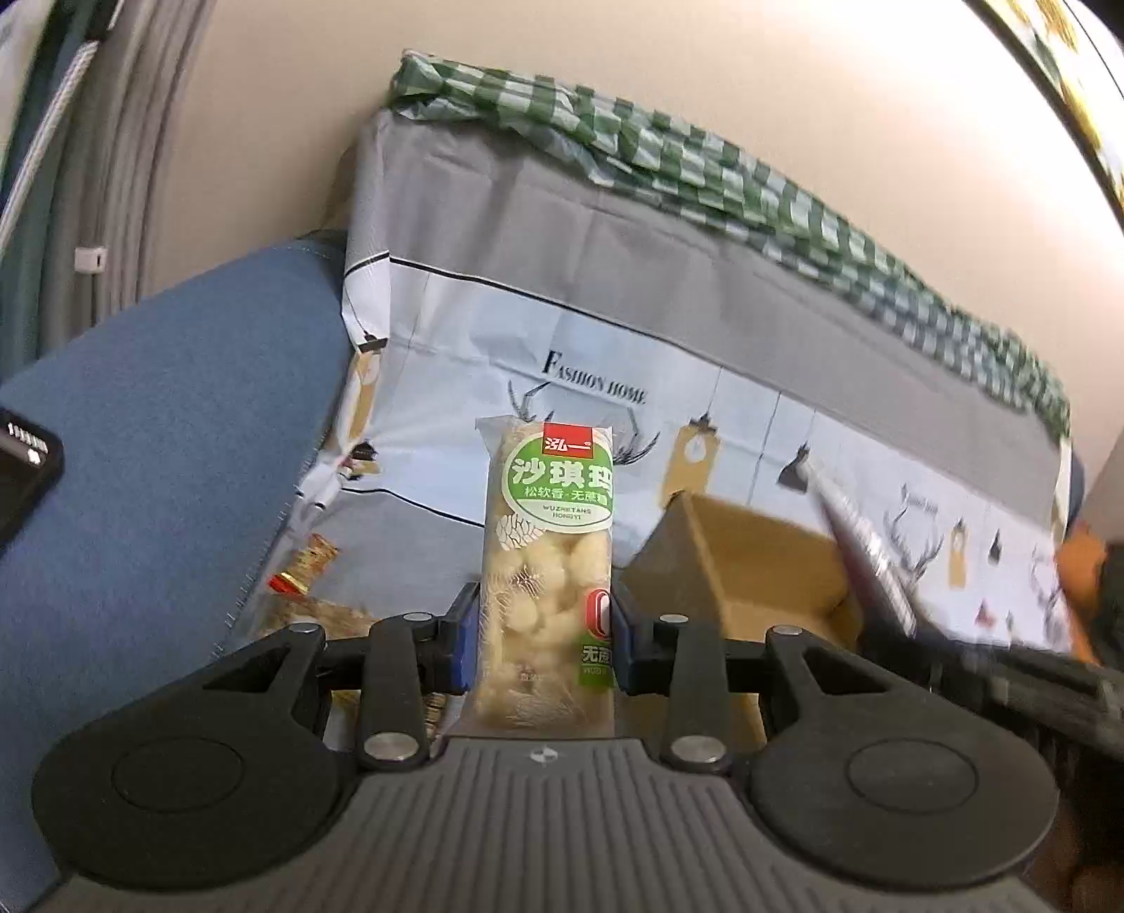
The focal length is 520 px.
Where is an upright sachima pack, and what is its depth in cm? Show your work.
Position in the image: (549, 554)
Endpoints: (482, 573), (610, 579)
Apparent span = sqrt((610 - 482)**2 + (579 - 573)**2) = 128 px
Physical span ~ 3.6 cm
Depth = focal length * physical span / apparent span = 520 * 3.6 / 128 = 14.6 cm
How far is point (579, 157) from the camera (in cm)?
52.6
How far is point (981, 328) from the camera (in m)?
0.727
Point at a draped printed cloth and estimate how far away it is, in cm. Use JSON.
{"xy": [632, 316], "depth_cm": 60.7}
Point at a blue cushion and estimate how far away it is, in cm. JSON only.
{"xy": [175, 421], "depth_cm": 22.5}
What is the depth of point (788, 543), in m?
0.472
